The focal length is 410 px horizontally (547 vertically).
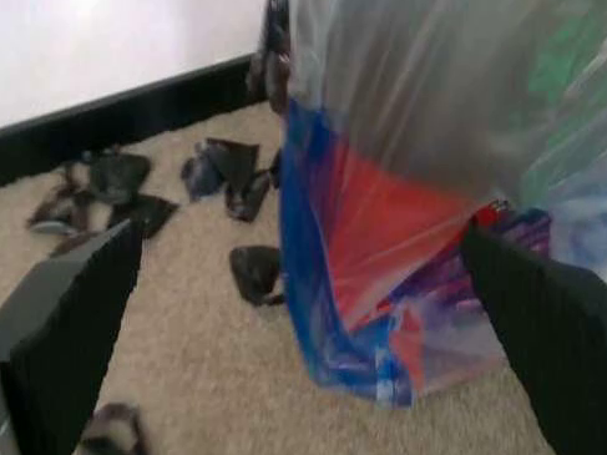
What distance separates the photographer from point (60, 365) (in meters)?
0.078

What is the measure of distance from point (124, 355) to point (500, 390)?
287 mm

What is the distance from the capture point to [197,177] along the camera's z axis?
422 millimetres

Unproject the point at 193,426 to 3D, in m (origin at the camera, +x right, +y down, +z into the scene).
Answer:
(-0.079, 0.107, 0.283)

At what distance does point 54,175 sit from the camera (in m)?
0.414

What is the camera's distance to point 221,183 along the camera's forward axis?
41.9cm

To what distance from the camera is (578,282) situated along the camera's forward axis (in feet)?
0.306

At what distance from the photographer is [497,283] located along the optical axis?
0.367 ft

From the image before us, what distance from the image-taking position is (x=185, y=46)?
433 mm

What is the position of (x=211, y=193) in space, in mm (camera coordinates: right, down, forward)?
(-95, -26, 412)

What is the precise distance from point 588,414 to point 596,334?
0.012 meters

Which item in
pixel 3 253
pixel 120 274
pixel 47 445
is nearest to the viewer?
pixel 47 445

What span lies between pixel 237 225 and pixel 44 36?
0.227 metres

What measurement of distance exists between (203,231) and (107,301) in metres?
0.290

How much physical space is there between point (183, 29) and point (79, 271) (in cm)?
38.2

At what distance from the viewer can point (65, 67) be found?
1.260ft

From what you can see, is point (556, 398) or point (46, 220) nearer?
point (556, 398)

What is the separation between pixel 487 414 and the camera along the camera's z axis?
301 millimetres

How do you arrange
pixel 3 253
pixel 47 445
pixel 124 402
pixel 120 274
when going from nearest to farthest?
pixel 47 445
pixel 120 274
pixel 124 402
pixel 3 253

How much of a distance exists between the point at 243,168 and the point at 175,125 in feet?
0.329

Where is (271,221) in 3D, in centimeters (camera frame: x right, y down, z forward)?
(-3.2, -0.4, 39.8)

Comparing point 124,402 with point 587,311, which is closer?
point 587,311

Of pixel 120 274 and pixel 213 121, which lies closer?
pixel 120 274
